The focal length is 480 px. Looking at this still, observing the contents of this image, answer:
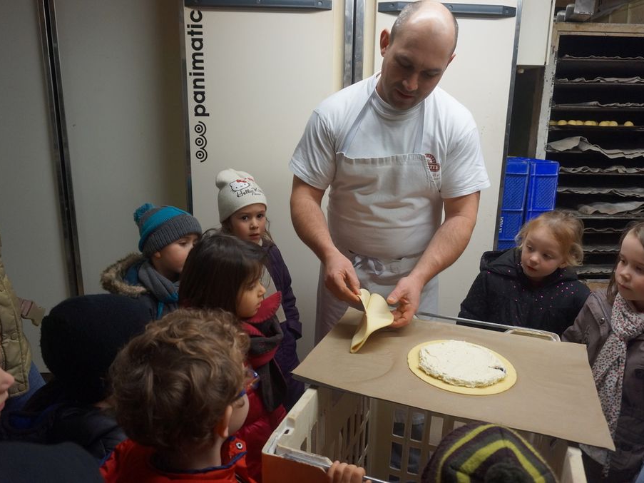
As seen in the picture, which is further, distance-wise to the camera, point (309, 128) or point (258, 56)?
point (258, 56)

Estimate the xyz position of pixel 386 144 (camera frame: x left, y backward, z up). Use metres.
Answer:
(-0.19, -1.41, 0.29)

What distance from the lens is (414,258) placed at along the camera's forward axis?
1.51 meters

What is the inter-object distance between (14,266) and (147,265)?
1.24 m

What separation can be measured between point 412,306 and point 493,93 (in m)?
1.19

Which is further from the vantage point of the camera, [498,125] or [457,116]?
[498,125]

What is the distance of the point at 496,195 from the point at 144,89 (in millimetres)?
1651

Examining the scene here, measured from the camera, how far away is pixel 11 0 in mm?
1949

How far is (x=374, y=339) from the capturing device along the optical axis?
44.9 inches

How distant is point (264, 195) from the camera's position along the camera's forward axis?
1.84 meters

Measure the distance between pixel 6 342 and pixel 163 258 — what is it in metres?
0.47

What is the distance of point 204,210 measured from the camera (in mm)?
2008

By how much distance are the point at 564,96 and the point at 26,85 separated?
2.70 meters

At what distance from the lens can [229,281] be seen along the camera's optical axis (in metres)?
1.12

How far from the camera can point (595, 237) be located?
2.71m

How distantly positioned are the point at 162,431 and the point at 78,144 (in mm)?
1910

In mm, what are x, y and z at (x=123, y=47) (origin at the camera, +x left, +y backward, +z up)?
(885, -2111, 866)

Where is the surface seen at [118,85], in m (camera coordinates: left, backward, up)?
(0.93, -2.16, 0.71)

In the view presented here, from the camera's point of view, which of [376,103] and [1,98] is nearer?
[376,103]

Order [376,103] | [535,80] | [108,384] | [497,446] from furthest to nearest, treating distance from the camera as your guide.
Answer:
[535,80] > [376,103] > [108,384] > [497,446]

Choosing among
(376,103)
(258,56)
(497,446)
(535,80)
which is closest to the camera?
(497,446)

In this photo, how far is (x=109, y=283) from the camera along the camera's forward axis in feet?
4.42

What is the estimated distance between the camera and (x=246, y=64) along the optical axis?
1.89 meters
